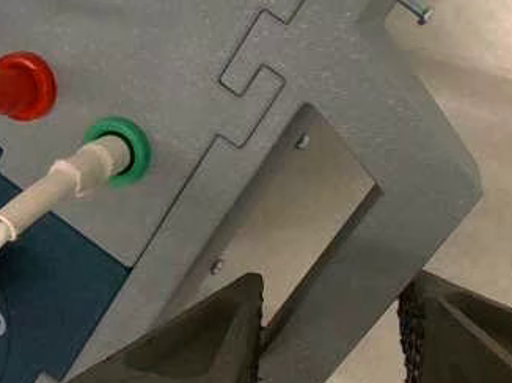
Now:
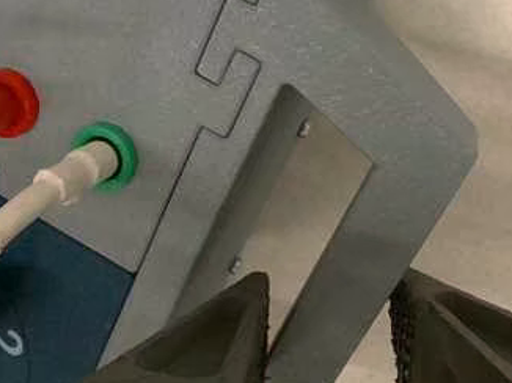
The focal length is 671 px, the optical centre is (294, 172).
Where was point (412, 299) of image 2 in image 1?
on the gripper
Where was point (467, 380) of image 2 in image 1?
on the gripper
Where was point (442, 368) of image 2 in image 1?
on the gripper
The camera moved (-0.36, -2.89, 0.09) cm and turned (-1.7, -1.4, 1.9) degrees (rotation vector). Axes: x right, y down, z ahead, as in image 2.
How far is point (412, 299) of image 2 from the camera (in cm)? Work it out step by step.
In image 1: it moves with the camera, so can't triangulate
Depth ≈ 12.0 cm
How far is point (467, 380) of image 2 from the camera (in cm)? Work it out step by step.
In image 1: it moves with the camera, so can't triangulate
Depth ≈ 9.5 cm
